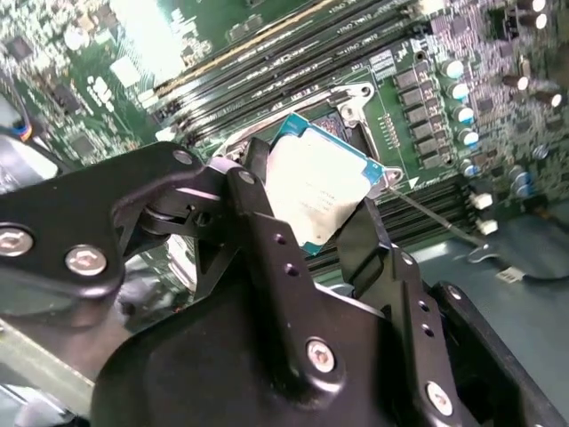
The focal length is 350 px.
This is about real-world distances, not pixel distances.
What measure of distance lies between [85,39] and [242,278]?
0.581 feet

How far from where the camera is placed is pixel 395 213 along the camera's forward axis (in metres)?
0.231

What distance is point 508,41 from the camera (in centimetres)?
17.0

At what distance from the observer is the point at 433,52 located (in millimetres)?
182

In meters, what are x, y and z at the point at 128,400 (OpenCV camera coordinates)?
(-0.022, 0.026, 0.049)

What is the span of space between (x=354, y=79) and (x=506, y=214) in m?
0.137

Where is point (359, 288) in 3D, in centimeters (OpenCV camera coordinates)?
(2.7, 2.7, 12.4)

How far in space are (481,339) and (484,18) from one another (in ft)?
0.522

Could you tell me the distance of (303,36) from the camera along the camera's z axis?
7.07 inches

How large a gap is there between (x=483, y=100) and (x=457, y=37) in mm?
38

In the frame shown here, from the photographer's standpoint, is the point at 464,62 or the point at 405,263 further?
the point at 464,62

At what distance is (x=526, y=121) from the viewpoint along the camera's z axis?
0.648 feet

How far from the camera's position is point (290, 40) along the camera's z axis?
0.180 metres

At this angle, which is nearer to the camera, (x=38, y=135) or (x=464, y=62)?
(x=464, y=62)

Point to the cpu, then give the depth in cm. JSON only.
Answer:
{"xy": [320, 190], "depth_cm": 14.4}

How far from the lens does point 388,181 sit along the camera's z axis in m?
0.218

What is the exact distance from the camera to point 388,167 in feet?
0.708

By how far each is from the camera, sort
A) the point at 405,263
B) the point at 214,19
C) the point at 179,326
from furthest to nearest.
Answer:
1. the point at 214,19
2. the point at 405,263
3. the point at 179,326
